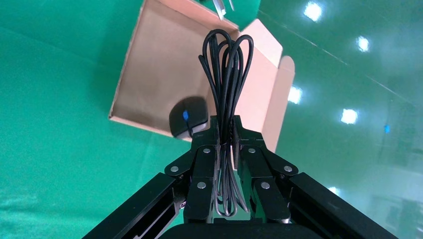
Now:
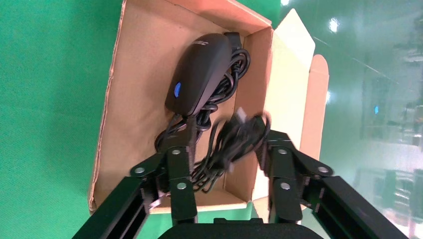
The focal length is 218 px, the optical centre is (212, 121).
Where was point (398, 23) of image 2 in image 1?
[376, 42]
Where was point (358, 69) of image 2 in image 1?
[327, 74]
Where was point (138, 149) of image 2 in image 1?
[140, 95]
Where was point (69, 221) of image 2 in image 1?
[95, 126]
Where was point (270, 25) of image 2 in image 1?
[237, 28]
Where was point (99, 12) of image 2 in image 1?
[128, 11]
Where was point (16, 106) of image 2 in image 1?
[79, 56]
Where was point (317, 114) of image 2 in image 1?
[282, 101]
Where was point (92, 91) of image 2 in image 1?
[118, 55]
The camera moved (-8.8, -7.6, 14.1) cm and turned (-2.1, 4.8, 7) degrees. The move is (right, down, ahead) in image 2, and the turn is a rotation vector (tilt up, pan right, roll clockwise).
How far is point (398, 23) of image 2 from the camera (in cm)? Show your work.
In image 1: (376, 42)
Lens distortion: small
Without the rotation = (376, 42) rotated by (2.1, -4.8, -7) degrees = (341, 20)
Shift in x = 341 − 398 = -57 px
Pixels from centre = 341 − 212 = 129 px
Depth = (focal length × move right − pixels from centre × move ahead) ÷ shift = (218 × (-8.8) − 129 × 14.1) ÷ (-57) = (-1918.4 − 1818.9) ÷ (-57) = -3737.3 ÷ (-57) = 65.6 cm
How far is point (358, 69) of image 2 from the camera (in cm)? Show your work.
In image 1: (327, 74)
Lens distortion: small
Without the rotation = (327, 74) rotated by (2.1, -4.8, -7) degrees = (299, 55)
Shift in x = 299 − 358 = -59 px
Pixels from centre = 299 − 212 = 87 px
Depth = (focal length × move right − pixels from centre × move ahead) ÷ shift = (218 × (-8.8) − 87 × 14.1) ÷ (-59) = (-1918.4 − 1226.7) ÷ (-59) = -3145.1 ÷ (-59) = 53.3 cm
